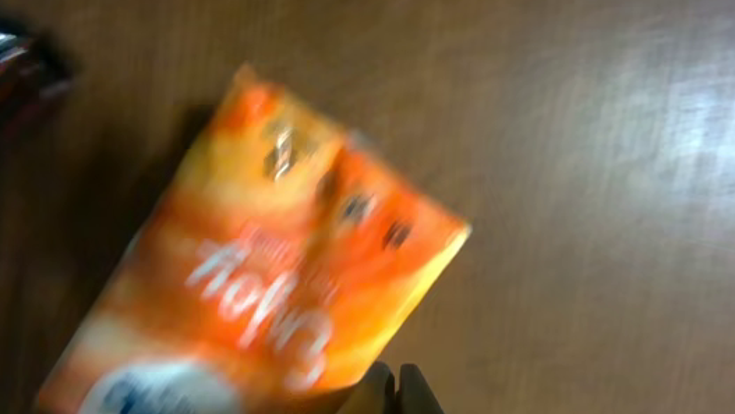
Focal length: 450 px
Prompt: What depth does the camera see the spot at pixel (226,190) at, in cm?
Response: It's 8.7 centimetres away.

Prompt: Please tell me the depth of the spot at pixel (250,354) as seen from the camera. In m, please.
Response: That's 0.088 metres.

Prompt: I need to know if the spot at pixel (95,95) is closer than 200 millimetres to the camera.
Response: Yep.

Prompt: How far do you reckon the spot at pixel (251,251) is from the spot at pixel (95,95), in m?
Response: 0.059 metres

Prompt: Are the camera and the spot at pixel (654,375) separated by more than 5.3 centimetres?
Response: Yep.

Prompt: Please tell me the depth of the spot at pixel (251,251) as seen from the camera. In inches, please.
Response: That's 3.4 inches.

